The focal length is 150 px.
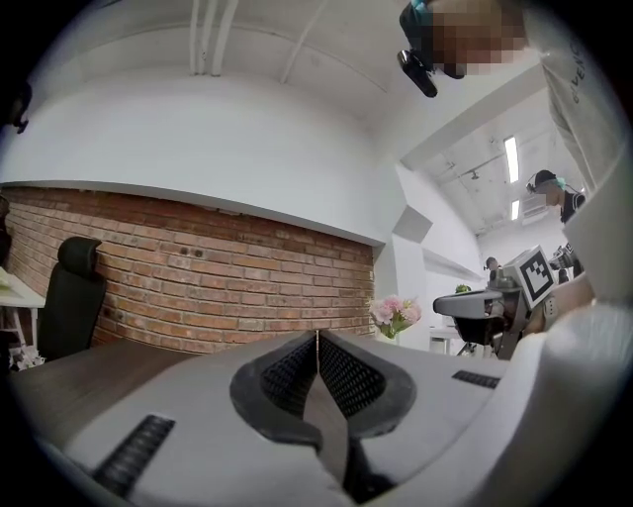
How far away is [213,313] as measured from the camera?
0.561 metres

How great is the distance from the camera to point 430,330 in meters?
1.068

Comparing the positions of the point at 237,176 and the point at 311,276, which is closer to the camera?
the point at 237,176

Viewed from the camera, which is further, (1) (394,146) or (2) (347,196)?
(1) (394,146)

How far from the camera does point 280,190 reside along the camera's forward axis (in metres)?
0.725

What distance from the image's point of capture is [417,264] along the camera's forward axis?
103.4 cm

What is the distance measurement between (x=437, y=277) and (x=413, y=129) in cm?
171.2

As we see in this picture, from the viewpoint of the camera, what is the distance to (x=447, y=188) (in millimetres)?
2315

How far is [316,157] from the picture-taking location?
0.921 metres

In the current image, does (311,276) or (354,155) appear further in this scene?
(354,155)

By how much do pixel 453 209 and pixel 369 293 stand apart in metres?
3.031

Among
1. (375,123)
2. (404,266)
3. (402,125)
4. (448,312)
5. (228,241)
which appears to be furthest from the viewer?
(375,123)

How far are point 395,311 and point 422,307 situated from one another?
84.8 cm

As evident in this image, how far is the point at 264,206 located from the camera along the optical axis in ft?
2.177

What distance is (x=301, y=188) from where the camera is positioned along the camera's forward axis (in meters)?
0.790

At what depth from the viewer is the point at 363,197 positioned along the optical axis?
103.3 cm

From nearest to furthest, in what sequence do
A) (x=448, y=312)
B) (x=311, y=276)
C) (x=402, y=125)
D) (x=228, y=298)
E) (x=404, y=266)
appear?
(x=448, y=312) < (x=228, y=298) < (x=311, y=276) < (x=404, y=266) < (x=402, y=125)

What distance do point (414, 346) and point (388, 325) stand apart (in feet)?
2.517

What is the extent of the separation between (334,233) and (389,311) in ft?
1.973

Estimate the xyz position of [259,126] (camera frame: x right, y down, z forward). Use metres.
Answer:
(-0.389, -0.847, 0.775)

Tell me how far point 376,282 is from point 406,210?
1.802 ft

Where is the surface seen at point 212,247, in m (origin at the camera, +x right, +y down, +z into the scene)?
(-0.509, -0.032, 0.629)

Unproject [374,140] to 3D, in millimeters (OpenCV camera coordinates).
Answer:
(635, -1288, 1393)
